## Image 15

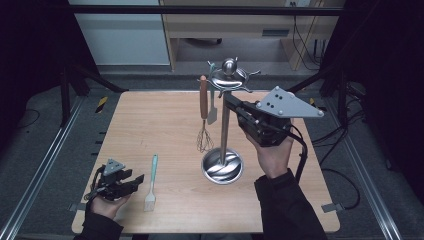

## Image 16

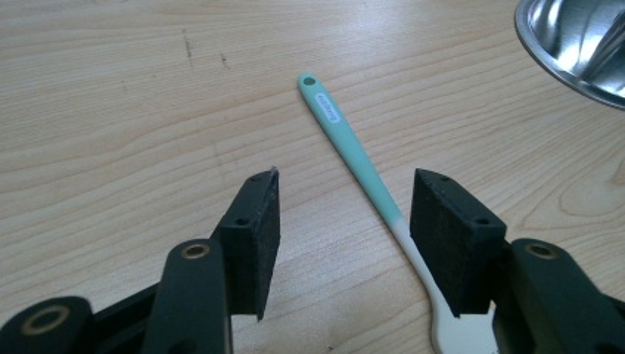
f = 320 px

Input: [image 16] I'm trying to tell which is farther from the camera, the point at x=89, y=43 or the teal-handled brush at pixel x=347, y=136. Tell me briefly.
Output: The point at x=89, y=43 is deeper.
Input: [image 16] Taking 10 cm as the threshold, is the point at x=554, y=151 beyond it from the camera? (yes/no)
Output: yes
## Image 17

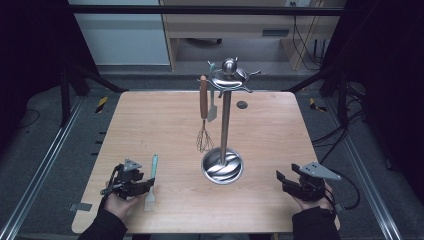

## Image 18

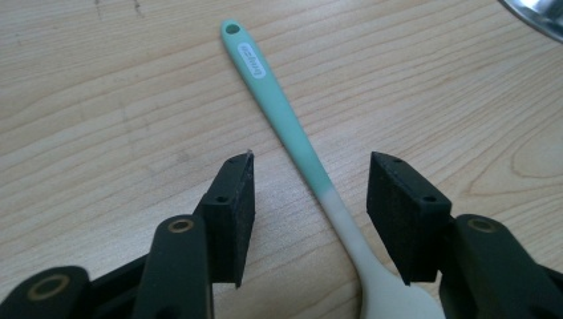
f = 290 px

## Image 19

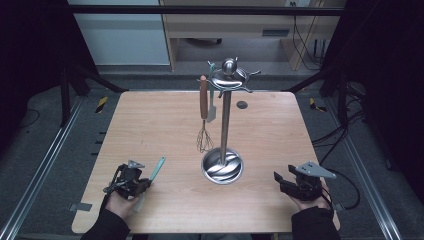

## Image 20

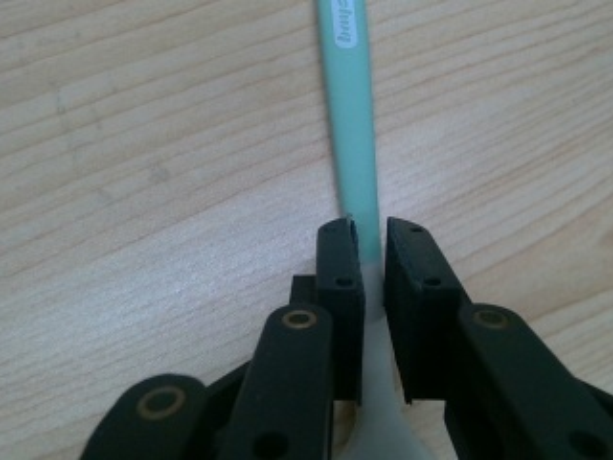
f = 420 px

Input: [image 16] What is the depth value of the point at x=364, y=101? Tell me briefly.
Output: It's 20.4 cm away.
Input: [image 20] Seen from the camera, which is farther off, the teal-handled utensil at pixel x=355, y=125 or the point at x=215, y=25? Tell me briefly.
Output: The point at x=215, y=25 sits farther back.
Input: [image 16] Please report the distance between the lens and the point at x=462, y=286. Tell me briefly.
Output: The point at x=462, y=286 sits about 7.7 cm away.
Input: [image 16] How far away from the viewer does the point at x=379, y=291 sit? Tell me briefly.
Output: The point at x=379, y=291 sits about 14.7 cm away.
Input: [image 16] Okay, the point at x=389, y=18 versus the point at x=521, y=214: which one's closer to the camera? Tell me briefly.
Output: Pretty sure it's the point at x=521, y=214.
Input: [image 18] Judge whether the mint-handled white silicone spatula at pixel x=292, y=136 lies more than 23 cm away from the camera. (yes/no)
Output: no
